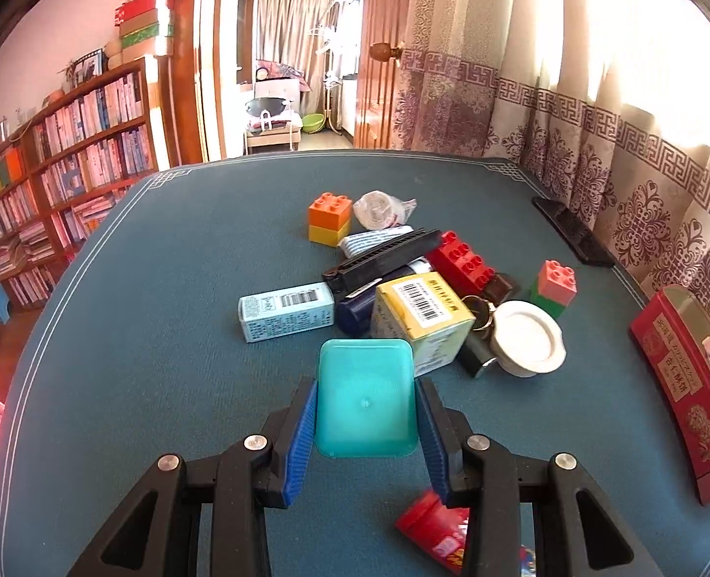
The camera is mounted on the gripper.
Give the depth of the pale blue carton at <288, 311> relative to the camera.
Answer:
Roughly 19.8 cm.
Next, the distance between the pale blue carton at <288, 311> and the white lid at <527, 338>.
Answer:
Roughly 17.6 cm.
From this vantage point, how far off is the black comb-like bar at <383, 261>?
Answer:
Roughly 22.1 cm.
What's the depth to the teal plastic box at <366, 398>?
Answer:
Roughly 11.0 cm.
